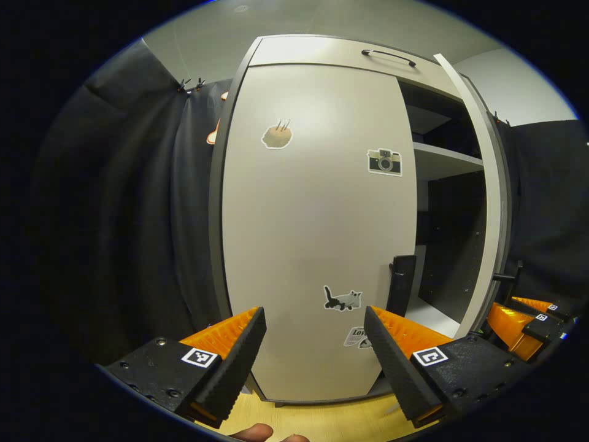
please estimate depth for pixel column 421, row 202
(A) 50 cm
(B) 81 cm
(A) 50 cm
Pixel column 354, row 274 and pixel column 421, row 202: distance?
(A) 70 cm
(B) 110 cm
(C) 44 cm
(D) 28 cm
(C) 44 cm
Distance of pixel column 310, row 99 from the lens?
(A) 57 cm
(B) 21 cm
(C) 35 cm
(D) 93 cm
(B) 21 cm
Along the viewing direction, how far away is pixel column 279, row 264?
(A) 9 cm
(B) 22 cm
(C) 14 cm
(B) 22 cm
